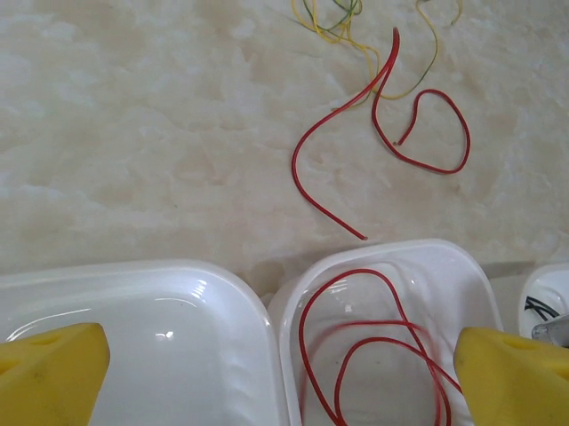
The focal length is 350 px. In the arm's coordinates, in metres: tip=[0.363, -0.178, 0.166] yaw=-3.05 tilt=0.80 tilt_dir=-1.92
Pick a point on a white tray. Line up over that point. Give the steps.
White tray: pixel (196, 358)
Where the gripper would land: (189, 320)
Offset right in the picture ≈ 0.007 m
Offset up in the picture ≈ -0.023 m
Picture right, in the arm's axes = (cos(yaw), sin(yaw)) = (cos(-3.05), sin(-3.05)) = (-0.996, -0.091)
Picture up, in the arm's axes = (-sin(yaw), cos(yaw)) = (0.091, -0.996)
Move = offset right · picture right + offset up · picture up = 0.007 · (-0.996, -0.091) + (-0.023) · (0.091, -0.996) = (-0.009, 0.022) m
Target = tip + move = (0.363, -0.178) + (-0.009, 0.022) = (0.354, -0.156) m
Distance to move = √((-0.009)² + 0.022²) = 0.024 m
Already lined up (within 0.02 m)? 0.024 ≥ 0.02, so no
